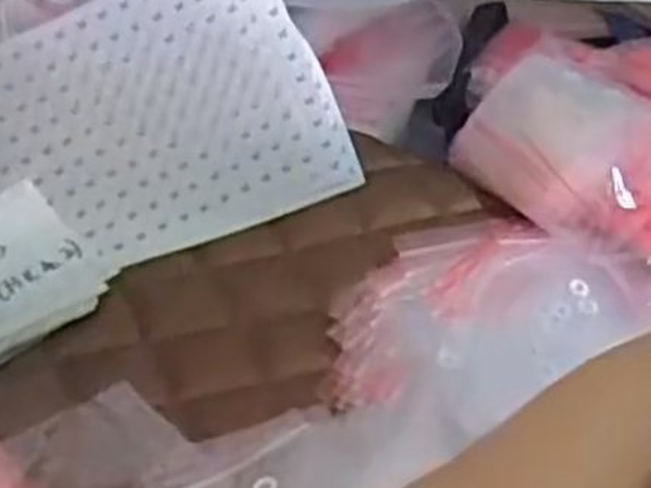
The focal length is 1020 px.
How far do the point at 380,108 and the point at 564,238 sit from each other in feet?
0.48

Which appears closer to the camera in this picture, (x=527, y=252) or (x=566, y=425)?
(x=566, y=425)

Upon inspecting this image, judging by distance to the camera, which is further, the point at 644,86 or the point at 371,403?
the point at 644,86

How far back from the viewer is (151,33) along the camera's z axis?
0.53 meters

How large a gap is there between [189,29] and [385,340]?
192mm

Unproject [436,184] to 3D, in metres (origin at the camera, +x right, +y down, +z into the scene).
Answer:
(0.060, -0.032, 0.547)

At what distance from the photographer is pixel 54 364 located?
488 millimetres

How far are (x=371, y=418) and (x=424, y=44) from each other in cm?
24.7

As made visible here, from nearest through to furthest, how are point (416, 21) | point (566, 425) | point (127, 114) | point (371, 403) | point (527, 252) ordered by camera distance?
1. point (566, 425)
2. point (371, 403)
3. point (527, 252)
4. point (127, 114)
5. point (416, 21)

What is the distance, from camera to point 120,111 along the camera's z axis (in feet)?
1.78

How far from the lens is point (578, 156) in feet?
1.66

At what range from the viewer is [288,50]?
52.8 centimetres

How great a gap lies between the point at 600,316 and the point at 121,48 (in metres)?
0.27

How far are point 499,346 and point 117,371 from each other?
0.17 metres

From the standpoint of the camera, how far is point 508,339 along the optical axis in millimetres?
460

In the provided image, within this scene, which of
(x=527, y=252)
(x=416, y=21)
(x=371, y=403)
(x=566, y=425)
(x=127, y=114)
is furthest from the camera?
(x=416, y=21)

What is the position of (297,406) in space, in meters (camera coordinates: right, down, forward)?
(-0.011, 0.071, 0.457)

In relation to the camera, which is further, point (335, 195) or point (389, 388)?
point (335, 195)

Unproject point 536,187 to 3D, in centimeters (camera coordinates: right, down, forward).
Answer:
(10.6, -2.8, 50.3)

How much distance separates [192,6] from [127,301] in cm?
15.0

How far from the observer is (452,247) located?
0.50m

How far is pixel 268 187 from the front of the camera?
1.774 ft

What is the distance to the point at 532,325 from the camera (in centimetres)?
46.5
